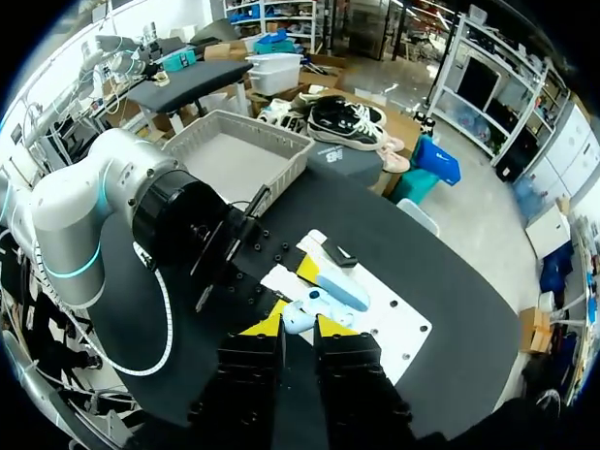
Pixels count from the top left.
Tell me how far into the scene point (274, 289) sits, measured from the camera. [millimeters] Around 327 millimeters.
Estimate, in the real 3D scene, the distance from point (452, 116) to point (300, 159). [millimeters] Around 2980 millimeters.
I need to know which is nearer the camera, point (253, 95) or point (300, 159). Point (300, 159).
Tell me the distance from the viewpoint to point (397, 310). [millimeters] Around 305 millimeters.
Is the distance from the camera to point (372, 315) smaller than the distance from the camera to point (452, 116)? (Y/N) Y.
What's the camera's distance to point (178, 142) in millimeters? Around 450 millimeters.
